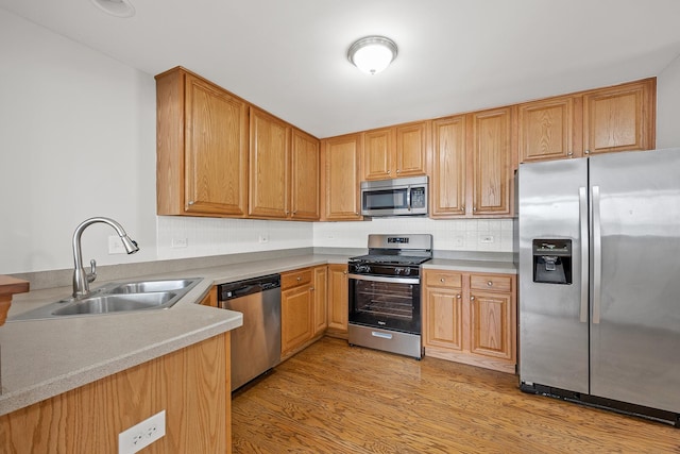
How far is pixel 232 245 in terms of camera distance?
2.84 meters

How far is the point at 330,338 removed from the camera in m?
3.23

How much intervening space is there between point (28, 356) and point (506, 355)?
2.86 metres

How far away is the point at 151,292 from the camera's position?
160 centimetres

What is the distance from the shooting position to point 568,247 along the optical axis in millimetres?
2037

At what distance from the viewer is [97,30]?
1682 mm

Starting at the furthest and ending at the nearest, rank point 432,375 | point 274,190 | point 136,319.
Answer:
point 274,190 → point 432,375 → point 136,319

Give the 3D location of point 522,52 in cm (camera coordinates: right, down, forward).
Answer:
(118, -113, 189)

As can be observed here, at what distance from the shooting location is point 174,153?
2.07 meters

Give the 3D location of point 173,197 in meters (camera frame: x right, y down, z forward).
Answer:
(-1.19, -0.21, 2.09)

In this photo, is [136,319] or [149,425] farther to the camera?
[136,319]

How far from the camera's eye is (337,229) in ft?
12.7

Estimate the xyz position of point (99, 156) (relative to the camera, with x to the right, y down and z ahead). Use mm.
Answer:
(-1561, -455, 1887)

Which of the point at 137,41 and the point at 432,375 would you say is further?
the point at 432,375

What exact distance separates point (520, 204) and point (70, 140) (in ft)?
10.0

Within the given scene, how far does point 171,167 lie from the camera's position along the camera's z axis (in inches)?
82.4

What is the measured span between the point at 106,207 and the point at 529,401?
3.20 metres

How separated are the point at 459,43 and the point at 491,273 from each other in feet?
5.77

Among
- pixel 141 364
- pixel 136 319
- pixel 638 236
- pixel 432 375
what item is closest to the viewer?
pixel 141 364

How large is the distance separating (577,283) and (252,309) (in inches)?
92.0

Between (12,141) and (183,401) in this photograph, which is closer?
(183,401)

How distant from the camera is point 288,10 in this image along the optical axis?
1.53 meters

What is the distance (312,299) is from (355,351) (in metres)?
0.66
